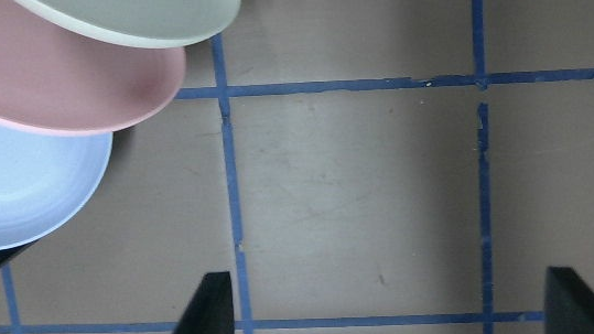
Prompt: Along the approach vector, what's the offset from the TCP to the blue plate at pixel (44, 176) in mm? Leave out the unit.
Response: 315

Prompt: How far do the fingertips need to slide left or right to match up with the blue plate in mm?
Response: left: 295

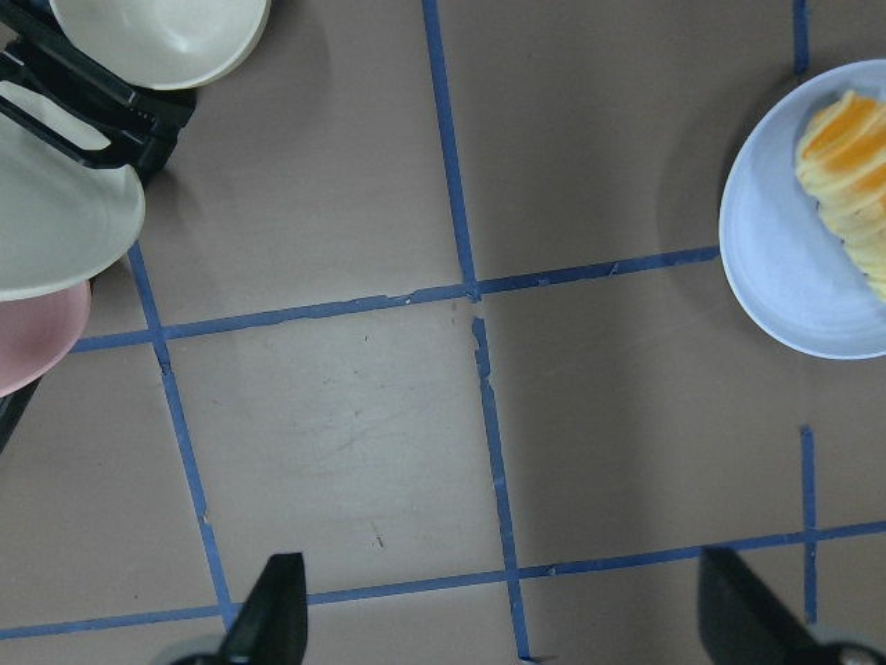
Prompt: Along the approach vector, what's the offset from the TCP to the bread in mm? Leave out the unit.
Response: 258

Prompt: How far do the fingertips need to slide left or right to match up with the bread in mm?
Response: right: 236

